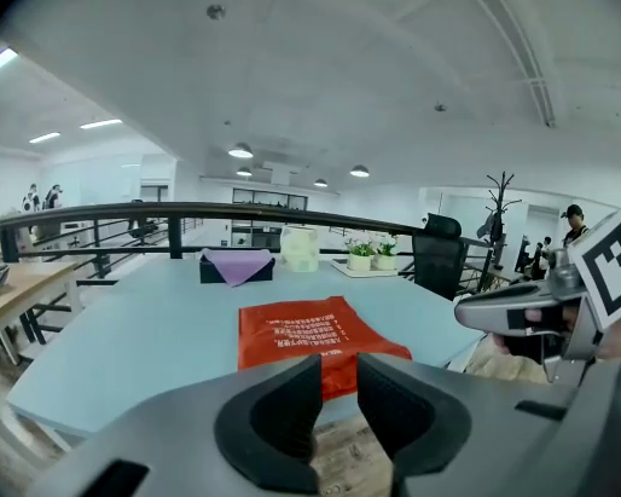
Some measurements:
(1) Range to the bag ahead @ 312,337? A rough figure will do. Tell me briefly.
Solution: The camera depth at the bag ahead @ 312,337 is 34 centimeters.
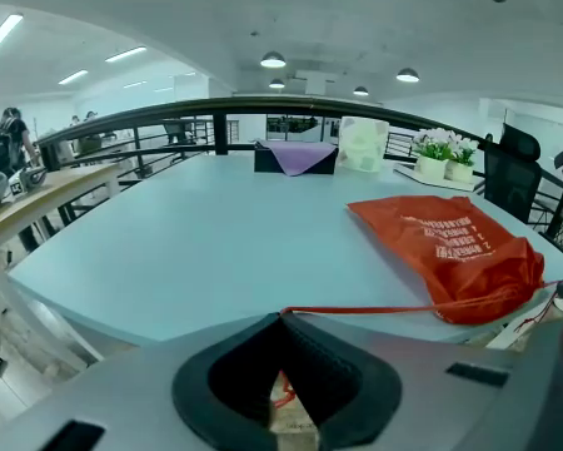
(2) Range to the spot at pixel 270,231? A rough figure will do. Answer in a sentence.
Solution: The camera depth at the spot at pixel 270,231 is 27 centimeters.
